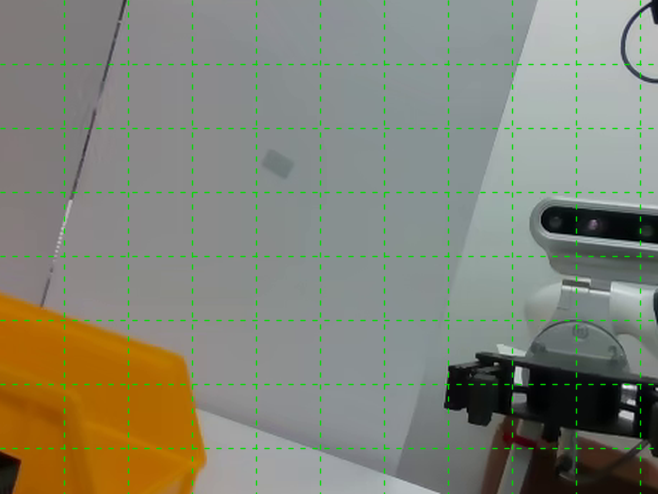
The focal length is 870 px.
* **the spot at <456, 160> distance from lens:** 80.9 centimeters
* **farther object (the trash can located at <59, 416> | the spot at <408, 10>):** the spot at <408, 10>
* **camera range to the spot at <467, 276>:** 255.3 centimeters
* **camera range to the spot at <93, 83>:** 84.1 centimeters
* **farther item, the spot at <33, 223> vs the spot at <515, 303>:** the spot at <515, 303>
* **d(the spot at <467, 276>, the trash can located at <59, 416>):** 218.4 centimeters
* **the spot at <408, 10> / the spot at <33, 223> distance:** 40.2 centimeters
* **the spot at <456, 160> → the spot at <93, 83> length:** 35.5 centimeters
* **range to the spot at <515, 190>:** 250.8 centimeters
